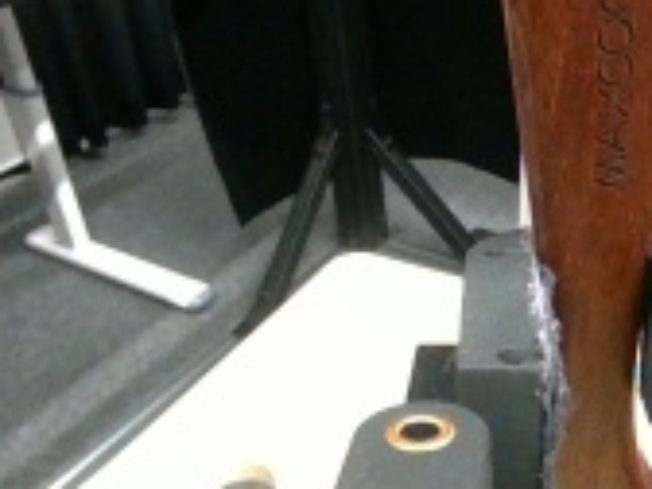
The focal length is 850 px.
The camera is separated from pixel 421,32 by 5.3 feet.
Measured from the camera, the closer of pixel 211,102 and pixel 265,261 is pixel 211,102.
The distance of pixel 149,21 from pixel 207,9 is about 3.5 feet.
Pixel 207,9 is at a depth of 5.1 feet.
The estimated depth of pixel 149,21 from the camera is 8.4 feet.
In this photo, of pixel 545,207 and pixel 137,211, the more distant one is pixel 137,211.
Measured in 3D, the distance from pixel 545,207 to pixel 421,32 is 5.2 feet.
